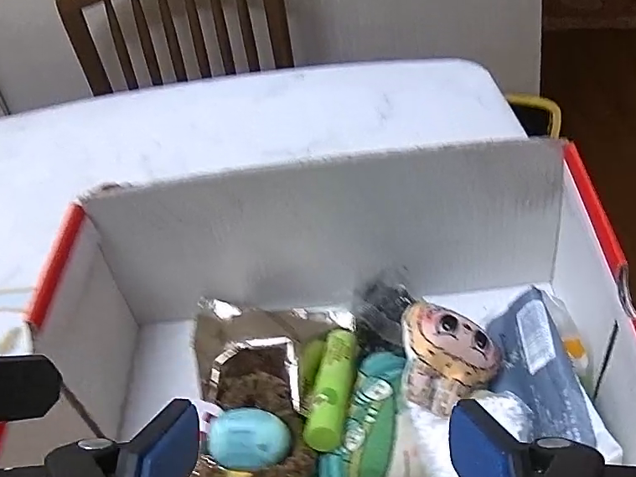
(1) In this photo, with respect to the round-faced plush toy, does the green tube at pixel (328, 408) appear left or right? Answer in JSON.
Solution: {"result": "left"}
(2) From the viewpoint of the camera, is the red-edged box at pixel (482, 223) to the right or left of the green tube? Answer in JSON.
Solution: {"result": "right"}
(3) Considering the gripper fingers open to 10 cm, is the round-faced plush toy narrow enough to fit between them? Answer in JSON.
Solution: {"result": true}
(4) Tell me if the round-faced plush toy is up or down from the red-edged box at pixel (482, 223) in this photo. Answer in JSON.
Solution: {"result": "down"}
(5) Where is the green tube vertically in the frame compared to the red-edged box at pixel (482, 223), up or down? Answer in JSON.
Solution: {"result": "down"}
